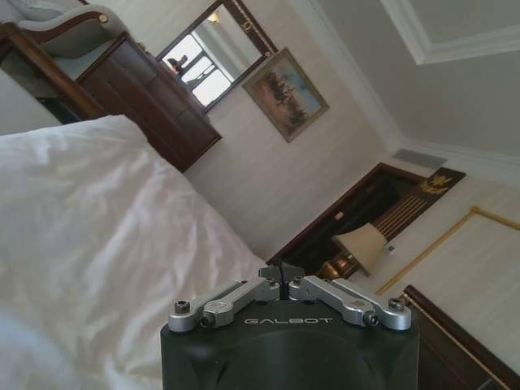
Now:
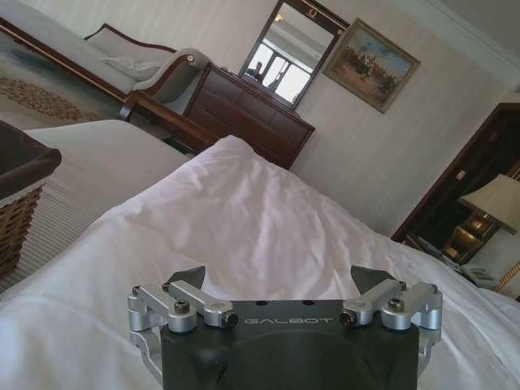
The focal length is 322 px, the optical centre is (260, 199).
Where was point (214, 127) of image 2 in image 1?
[109, 103]
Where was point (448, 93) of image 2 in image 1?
[345, 142]
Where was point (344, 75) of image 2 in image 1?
[262, 95]
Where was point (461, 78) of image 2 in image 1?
[357, 132]
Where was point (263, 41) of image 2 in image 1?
[192, 34]
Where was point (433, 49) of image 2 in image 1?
[342, 99]
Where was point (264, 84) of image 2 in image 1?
[184, 79]
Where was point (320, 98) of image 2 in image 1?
[234, 110]
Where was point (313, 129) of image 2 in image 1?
[219, 137]
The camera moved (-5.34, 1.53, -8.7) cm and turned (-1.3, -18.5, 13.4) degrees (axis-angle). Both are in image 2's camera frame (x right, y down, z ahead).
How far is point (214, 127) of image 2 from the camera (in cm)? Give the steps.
Same point in image 1: (109, 103)
Lens distortion: small
With the camera's turn undone = (109, 103) rotated by (1.3, 18.5, -13.4) degrees = (205, 128)
Disparity in x = 205 − 214 = -9 px, too small to triangulate
Depth ≈ 306.2 cm
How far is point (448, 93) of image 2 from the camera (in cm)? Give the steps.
Same point in image 1: (345, 142)
Lens distortion: small
With the camera's turn undone = (345, 142) rotated by (1.3, 18.5, -13.4) degrees = (451, 91)
Disparity in x = 451 − 448 = 3 px, too small to triangulate
Depth ≈ 332.6 cm
